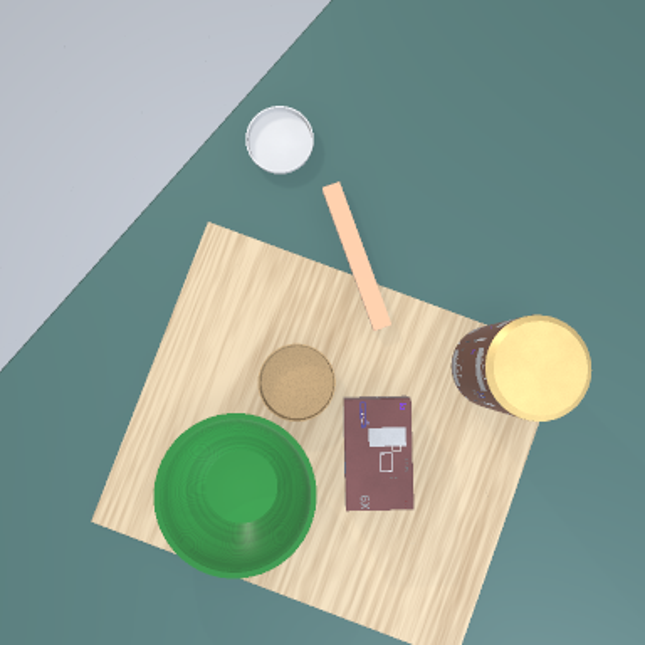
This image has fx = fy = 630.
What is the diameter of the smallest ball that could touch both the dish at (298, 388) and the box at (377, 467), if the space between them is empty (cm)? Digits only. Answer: 0.8
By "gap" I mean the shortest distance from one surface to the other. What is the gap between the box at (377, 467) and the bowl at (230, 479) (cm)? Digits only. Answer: 2.2
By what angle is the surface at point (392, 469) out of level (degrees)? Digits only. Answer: 0
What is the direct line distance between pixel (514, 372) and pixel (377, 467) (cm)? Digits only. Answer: 14.1
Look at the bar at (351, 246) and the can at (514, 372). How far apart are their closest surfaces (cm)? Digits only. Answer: 5.4
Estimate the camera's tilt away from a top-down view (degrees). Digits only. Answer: 4
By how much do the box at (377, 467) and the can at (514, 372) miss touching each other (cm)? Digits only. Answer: 3.9
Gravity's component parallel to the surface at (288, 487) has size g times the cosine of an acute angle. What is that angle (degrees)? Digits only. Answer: 48
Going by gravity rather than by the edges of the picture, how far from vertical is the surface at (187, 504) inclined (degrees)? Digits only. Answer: 46
